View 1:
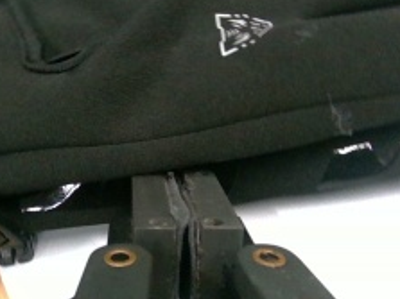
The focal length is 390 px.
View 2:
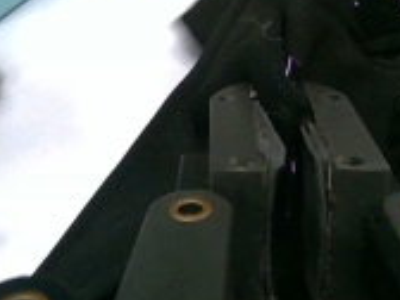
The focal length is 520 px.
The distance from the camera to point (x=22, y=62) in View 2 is 31.0 centimeters.
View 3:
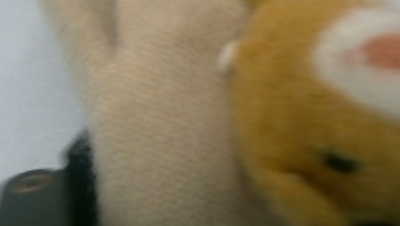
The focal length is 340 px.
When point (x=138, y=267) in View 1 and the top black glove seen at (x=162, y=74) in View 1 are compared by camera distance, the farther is the top black glove seen at (x=162, y=74) in View 1.
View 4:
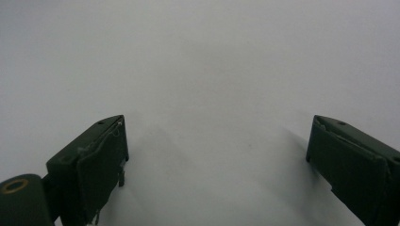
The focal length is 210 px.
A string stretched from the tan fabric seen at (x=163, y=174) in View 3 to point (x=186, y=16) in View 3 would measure 4.1 centimeters.
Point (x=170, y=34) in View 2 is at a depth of 29.0 centimeters.
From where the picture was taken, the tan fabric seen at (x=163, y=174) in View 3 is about 8.1 centimeters away.
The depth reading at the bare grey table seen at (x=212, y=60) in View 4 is 13.1 centimeters.
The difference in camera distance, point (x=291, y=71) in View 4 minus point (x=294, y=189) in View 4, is 3.2 centimeters.
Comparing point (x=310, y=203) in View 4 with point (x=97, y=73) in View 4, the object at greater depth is point (x=97, y=73) in View 4.
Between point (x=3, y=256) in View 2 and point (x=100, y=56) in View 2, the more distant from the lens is point (x=100, y=56) in View 2.
